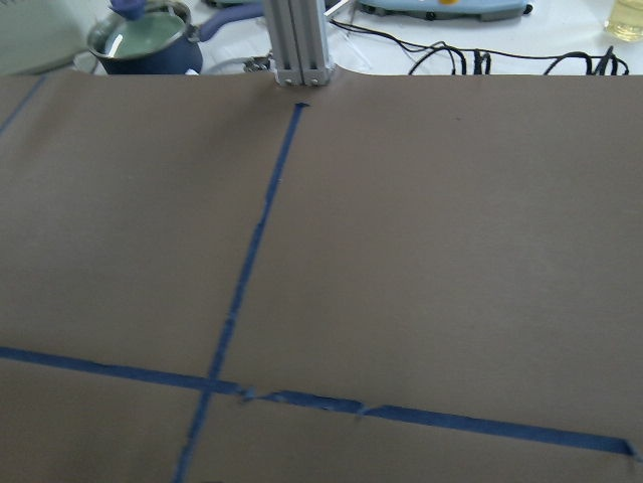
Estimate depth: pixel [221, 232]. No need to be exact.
Roughly 18 inches.
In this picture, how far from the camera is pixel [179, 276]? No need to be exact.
Roughly 17 inches from the viewpoint.
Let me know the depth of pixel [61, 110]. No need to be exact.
I'd say 24 inches.
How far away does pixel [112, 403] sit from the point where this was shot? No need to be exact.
Depth: 15 inches.
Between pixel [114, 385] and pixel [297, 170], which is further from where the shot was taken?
It's pixel [297, 170].
